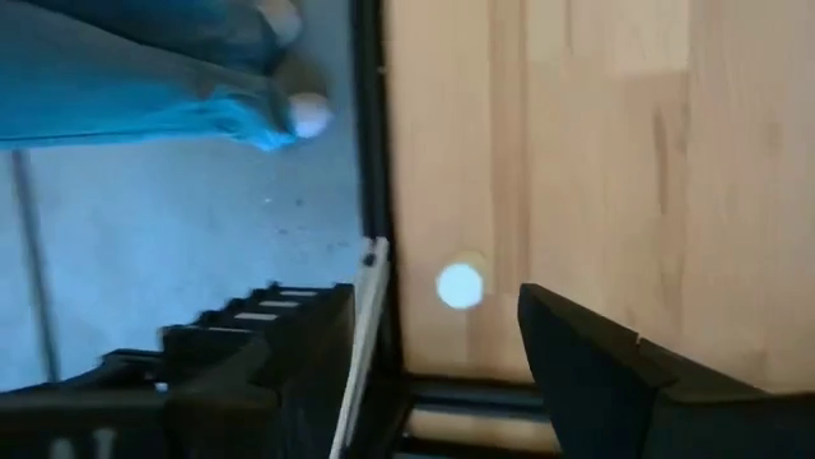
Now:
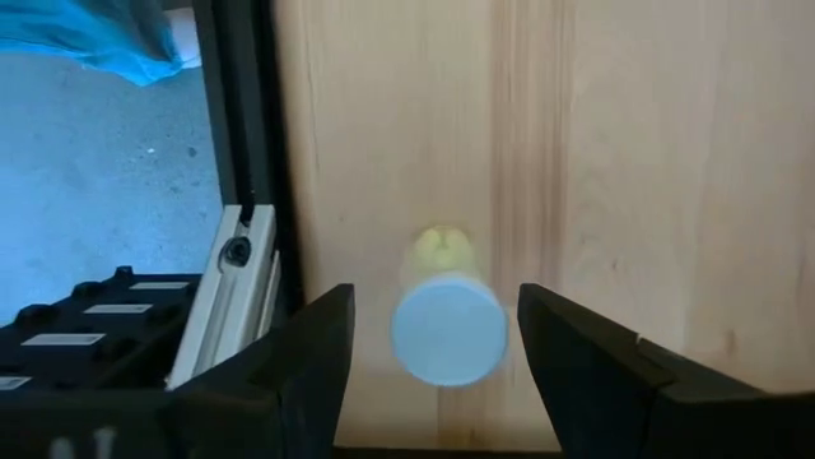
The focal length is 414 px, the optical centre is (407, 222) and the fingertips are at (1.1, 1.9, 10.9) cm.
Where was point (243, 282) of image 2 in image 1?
[372, 275]
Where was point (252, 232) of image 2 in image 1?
[376, 251]
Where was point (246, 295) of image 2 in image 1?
[374, 280]
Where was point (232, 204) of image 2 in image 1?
[368, 236]
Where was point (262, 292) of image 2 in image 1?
[380, 280]
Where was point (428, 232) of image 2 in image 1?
[463, 253]
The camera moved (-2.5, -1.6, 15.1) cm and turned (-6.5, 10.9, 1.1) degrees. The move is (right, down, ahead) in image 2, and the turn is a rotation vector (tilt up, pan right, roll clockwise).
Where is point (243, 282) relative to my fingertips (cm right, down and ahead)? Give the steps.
Same point in image 1: (372, 275)
Lens distortion: small
Without the rotation = (372, 275) rotated by (6.5, -10.9, -1.1) degrees = (292, 230)
Parallax in y = 230 − 282 = -52 px
Pixels from centre = 230 − 222 = 8 px
Depth = (focal length × move down − pixels from centre × move ahead) / parallax = (414 × (-1.6) − 8 × 15.1) / (-52) = (-662.4 − 120.8) / (-52) = -783.2 / (-52) = 15.1 cm
Right of the camera = (x − centre x) × depth / focal length = (243 − 407) × 15.1 / 414 = -6.0 cm
Down from the camera = (y − centre y) × depth / focal length = (282 − 222) × 15.1 / 414 = 2.2 cm
Offset = (right, down, depth) − fingertips = (-6.0, 2.2, 15.1) − (1.1, 1.9, 10.9) = (-7.1, 0.3, 4.2) cm
Would closing now pinch that exact spot? no
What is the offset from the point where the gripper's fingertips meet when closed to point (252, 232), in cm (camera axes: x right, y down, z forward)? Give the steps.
Same point in image 1: (376, 251)
Lens distortion: small
Without the rotation = (376, 251) rotated by (6.5, -10.9, -1.1) degrees = (295, 205)
Parallax in x = 295 − 252 = 43 px
Pixels from centre = 295 − 407 = -112 px
Depth = (focal length × move right − pixels from centre × move ahead) / parallax = (414 × (-2.5) − (-112) × 15.1) / 43 = (-1035 − (-1691.2)) / 43 = 656.2 / 43 = 15.3 cm
Right of the camera = (x − centre x) × depth / focal length = (252 − 407) × 15.3 / 414 = -5.7 cm
Down from the camera = (y − centre y) × depth / focal length = (232 − 222) × 15.3 / 414 = 0.4 cm
Offset = (right, down, depth) − fingertips = (-5.7, 0.4, 15.3) − (1.1, 1.9, 10.9) = (-6.8, -1.5, 4.4) cm
Would closing now pinch that exact spot? no
